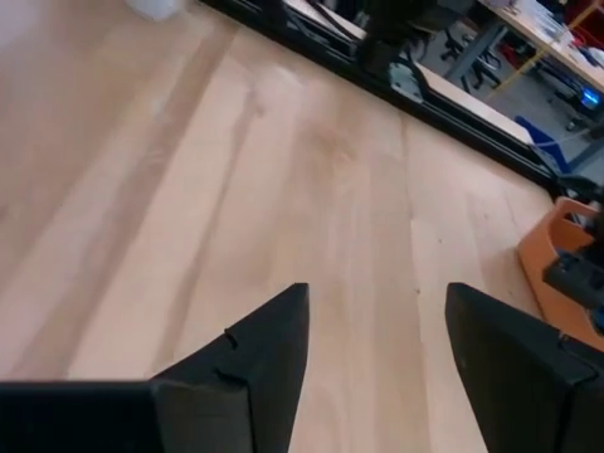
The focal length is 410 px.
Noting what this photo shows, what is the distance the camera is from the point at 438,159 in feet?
1.720

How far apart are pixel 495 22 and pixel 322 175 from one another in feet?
7.115

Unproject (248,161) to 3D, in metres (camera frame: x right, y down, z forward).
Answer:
(-0.046, -0.056, 0.361)

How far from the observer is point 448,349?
33.7 centimetres

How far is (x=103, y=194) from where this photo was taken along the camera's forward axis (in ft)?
0.924

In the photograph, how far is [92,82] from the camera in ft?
1.099

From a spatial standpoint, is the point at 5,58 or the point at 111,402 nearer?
the point at 111,402

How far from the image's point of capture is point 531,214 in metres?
0.558

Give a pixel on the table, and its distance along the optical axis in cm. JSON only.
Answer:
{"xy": [371, 346], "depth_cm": 30.5}

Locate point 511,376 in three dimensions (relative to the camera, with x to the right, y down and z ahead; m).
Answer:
(0.038, 0.027, 0.071)

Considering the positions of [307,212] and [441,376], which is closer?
[441,376]

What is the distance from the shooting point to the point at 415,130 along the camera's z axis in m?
0.539

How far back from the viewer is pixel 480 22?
211.8 centimetres

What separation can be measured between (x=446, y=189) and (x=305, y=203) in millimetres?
215

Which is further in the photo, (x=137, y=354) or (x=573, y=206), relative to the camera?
(x=573, y=206)

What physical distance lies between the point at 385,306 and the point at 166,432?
31.1 centimetres

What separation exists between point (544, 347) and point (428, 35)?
20.38 inches

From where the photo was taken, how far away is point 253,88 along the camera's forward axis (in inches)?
16.78
